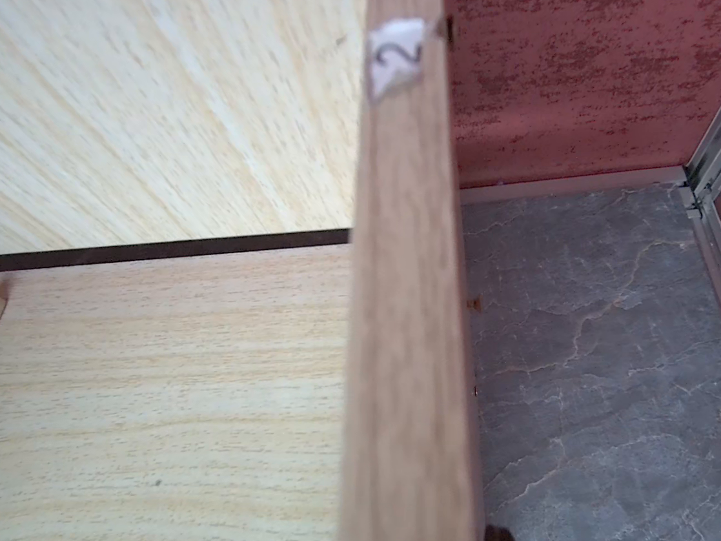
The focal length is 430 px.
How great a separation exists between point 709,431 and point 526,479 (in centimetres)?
16.6

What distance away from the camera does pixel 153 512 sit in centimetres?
14.9

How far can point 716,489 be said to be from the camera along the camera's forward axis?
29.5 cm

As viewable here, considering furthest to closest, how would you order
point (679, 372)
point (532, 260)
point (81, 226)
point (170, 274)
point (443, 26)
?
point (532, 260) → point (679, 372) → point (170, 274) → point (81, 226) → point (443, 26)

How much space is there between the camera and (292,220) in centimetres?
14.1

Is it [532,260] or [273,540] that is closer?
[273,540]

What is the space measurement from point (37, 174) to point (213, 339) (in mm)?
66

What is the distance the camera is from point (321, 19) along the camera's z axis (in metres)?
0.091

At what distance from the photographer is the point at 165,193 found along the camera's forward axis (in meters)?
0.138

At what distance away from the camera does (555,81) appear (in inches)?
15.49

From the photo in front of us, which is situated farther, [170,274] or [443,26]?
[170,274]

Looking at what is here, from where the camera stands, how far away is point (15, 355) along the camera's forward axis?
0.195 m

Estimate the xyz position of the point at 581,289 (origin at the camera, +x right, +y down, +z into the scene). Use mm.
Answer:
(223, 17, 403)

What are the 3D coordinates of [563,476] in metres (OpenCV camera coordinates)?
(0.173, 0.164, 0.332)

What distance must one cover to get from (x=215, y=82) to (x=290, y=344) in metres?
0.082

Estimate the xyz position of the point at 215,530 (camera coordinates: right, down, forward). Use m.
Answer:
(-0.043, 0.075, 0.140)

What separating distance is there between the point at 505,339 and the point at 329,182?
32.3cm

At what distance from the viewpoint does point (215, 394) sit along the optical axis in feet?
0.523

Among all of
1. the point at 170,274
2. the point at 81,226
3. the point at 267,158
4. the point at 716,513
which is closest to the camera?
the point at 267,158

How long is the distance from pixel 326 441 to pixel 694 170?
0.524 metres

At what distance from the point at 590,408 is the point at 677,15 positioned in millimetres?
321

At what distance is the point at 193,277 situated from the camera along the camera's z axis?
0.609 feet

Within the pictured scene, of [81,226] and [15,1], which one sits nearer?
[15,1]
